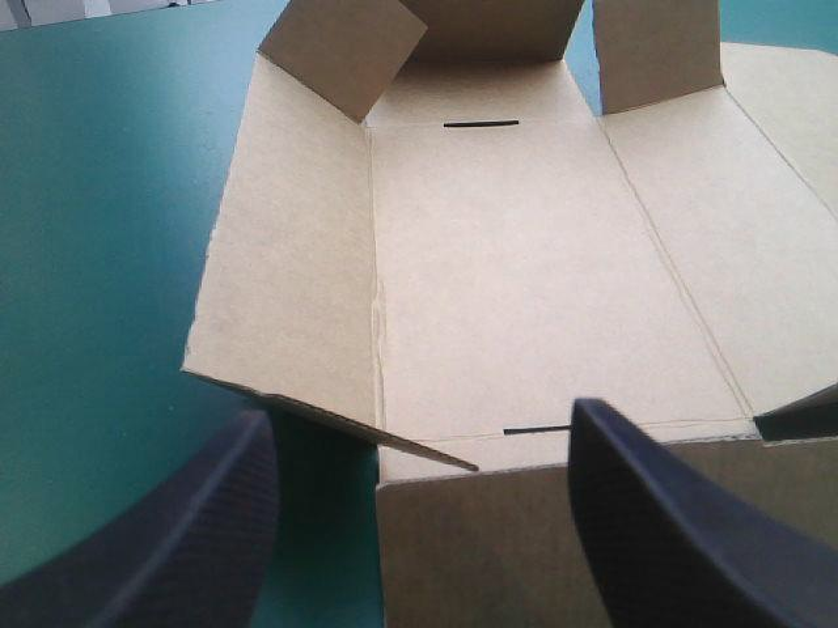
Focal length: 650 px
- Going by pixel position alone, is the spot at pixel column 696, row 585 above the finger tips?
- No
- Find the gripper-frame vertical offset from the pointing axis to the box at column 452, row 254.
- 5.6cm down
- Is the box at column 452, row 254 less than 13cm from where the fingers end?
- No
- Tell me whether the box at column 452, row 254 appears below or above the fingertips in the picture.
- Above
